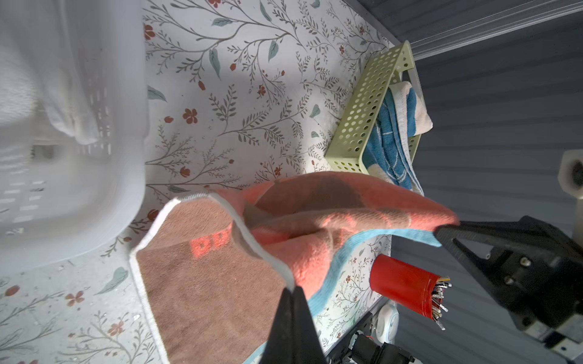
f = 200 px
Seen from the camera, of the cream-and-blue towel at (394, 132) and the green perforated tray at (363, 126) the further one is the cream-and-blue towel.
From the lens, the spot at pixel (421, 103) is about 0.494 meters away.
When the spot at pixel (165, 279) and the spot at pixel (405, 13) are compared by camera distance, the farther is the spot at pixel (405, 13).
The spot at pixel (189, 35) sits 0.226 meters from the camera.
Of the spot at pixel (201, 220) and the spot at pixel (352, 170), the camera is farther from the spot at pixel (352, 170).
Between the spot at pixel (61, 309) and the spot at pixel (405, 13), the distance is 0.760 meters.
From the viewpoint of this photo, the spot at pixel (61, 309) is 0.179 meters away.
